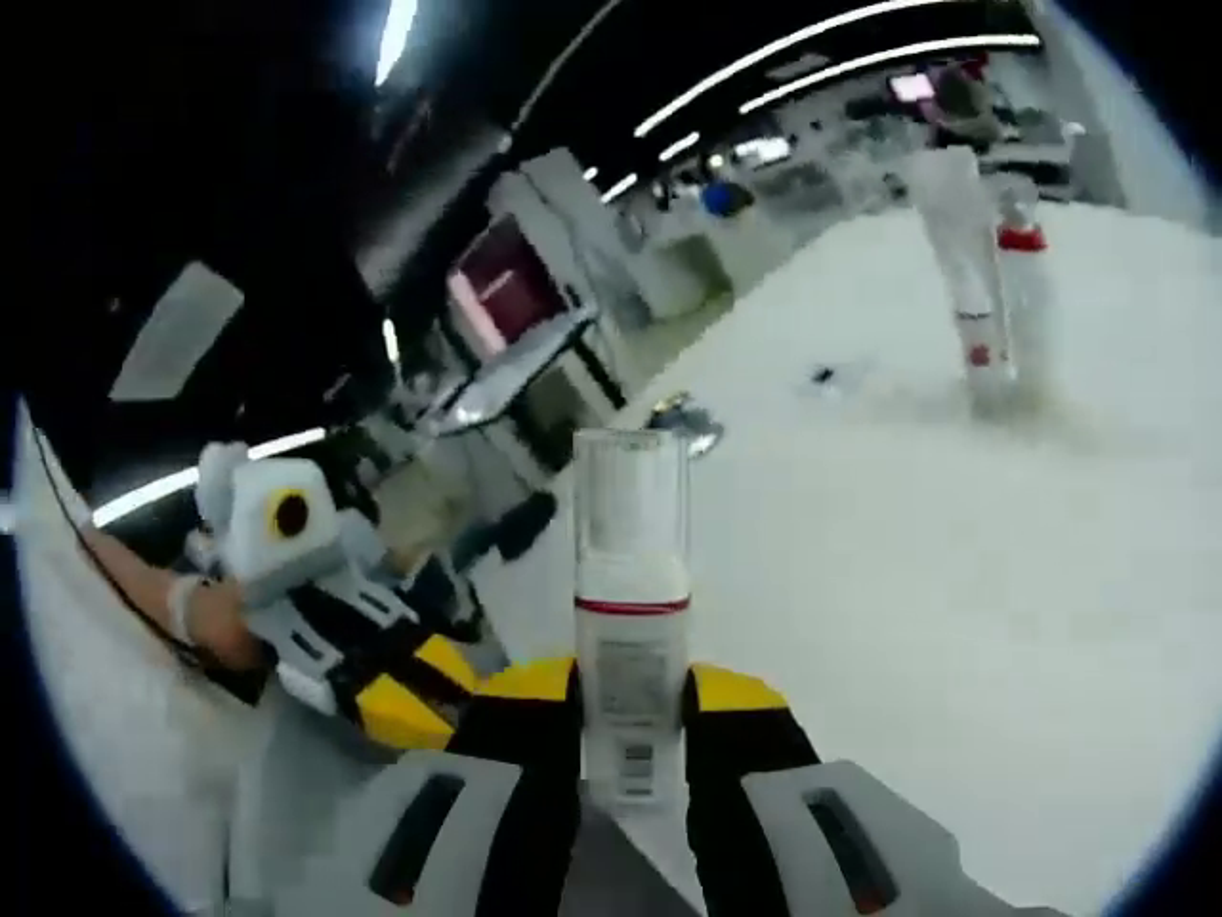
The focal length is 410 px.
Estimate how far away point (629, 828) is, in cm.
15.8
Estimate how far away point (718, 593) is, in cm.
25.7
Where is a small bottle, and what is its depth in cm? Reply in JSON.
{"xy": [634, 583], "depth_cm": 9.1}
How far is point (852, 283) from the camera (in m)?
0.493
